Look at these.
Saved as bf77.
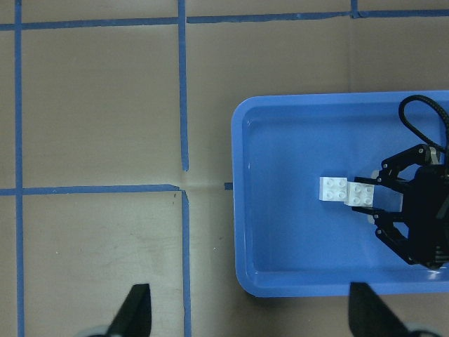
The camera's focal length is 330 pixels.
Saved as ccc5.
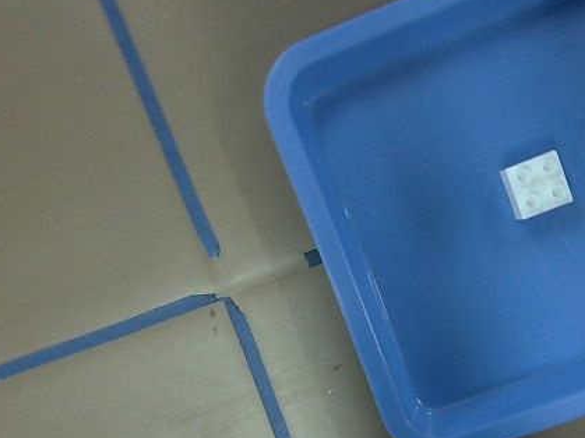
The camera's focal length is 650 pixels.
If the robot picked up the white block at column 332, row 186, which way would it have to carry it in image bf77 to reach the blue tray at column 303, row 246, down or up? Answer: Down.
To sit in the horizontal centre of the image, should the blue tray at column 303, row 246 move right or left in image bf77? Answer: Left.
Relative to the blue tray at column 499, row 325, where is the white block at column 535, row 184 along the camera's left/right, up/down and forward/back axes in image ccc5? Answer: Right by 0.6in, up by 3.4in, back by 1.2in.
